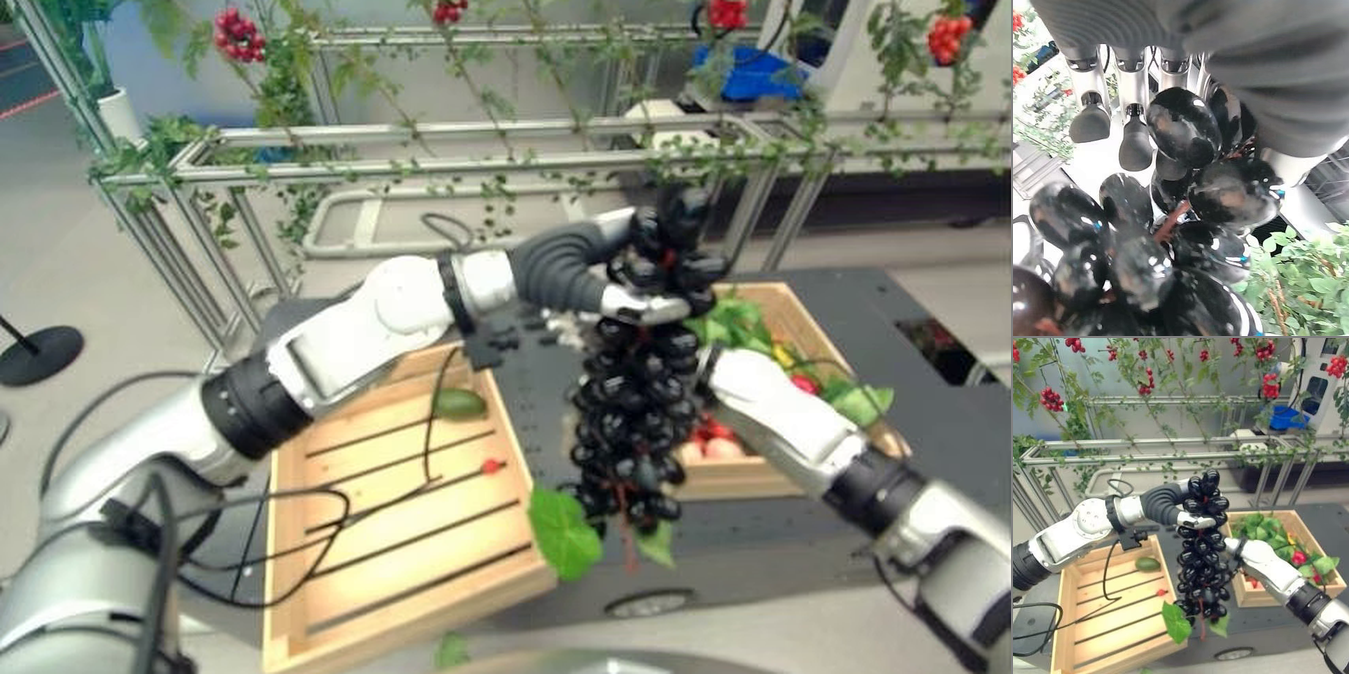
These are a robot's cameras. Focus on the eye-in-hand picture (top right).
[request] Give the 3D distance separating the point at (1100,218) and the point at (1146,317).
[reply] About 37 millimeters apart.
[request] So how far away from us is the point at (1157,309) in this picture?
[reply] Looks like 66 millimeters.
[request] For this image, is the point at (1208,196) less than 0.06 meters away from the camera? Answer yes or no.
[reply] no
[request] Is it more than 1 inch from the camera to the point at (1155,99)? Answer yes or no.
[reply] yes
